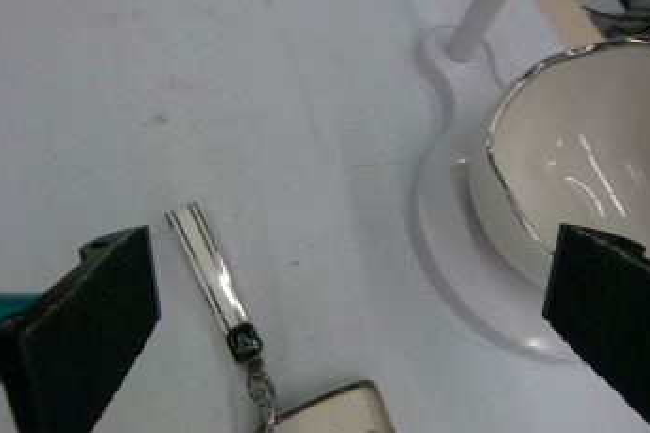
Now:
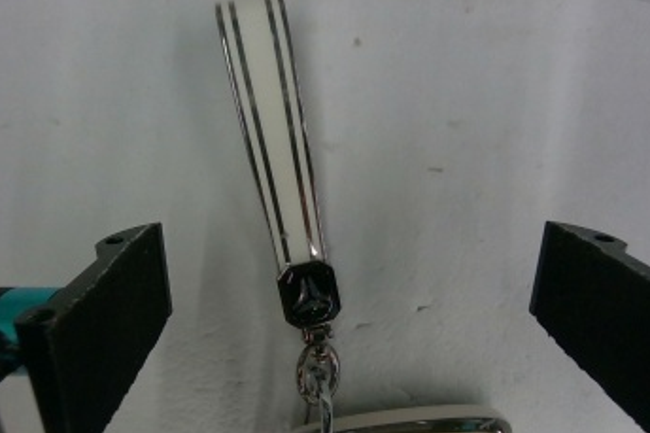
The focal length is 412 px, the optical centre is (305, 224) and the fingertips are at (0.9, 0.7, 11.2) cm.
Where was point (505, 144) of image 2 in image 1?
[325, 242]
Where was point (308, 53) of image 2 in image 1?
[214, 225]
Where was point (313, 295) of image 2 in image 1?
[246, 342]
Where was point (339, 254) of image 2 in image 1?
[255, 320]
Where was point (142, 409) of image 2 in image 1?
out of view
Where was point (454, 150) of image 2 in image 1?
[300, 252]
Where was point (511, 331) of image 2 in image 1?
[363, 337]
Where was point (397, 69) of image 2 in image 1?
[260, 222]
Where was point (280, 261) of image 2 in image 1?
[223, 330]
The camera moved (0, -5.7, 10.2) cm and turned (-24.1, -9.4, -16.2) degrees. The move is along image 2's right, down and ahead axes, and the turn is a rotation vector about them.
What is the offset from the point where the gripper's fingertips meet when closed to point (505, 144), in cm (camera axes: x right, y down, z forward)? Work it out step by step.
Match in image 1: (325, 242)
Lens distortion: small
With the camera's turn undone = (325, 242) rotated by (24.1, 9.4, 16.2) degrees = (418, 77)
Disparity in x = 418 - 505 = -87 px
Pixels from centre = 418 - 305 = 113 px
Depth = (focal length · move right - pixels from centre · move ahead) / disparity = (412 · 0 - 113 · 10.2) / (-87) = (0 - 1152.6) / (-87) = -1152.6 / (-87) = 13.2 cm
Right of the camera = (x - centre x) · depth / focal length = (505 - 305) · 13.2 / 412 = 6.4 cm
Down from the camera = (y - centre y) · depth / focal length = (144 - 224) · 13.2 / 412 = -2.6 cm
From the fingertips = (right, down, depth) - fingertips = (6.4, -2.6, 13.2) - (0.9, 0.7, 11.2) = (5.5, -3.3, 2.0) cm
Between the fingers? no
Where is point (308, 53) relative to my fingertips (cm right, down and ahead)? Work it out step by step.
Match in image 1: (214, 225)
Lens distortion: small
With the camera's turn undone = (214, 225) rotated by (24.1, 9.4, 16.2) degrees = (307, 26)
Disparity in y = 26 - 53 = -27 px
Pixels from centre = 26 - 224 = -198 px
Depth = (focal length · move down - pixels from centre · move ahead) / disparity = (412 · (-5.7) - (-198) · 10.2) / (-27) = (-2348.4 - (-2019.6)) / (-27) = -328.8 / (-27) = 12.2 cm
Right of the camera = (x - centre x) · depth / focal length = (308 - 305) · 12.2 / 412 = 0.1 cm
Down from the camera = (y - centre y) · depth / focal length = (53 - 224) · 12.2 / 412 = -5.1 cm
From the fingertips = (right, down, depth) - fingertips = (0.1, -5.1, 12.2) - (0.9, 0.7, 11.2) = (-0.8, -5.8, 1.0) cm
Between the fingers? no
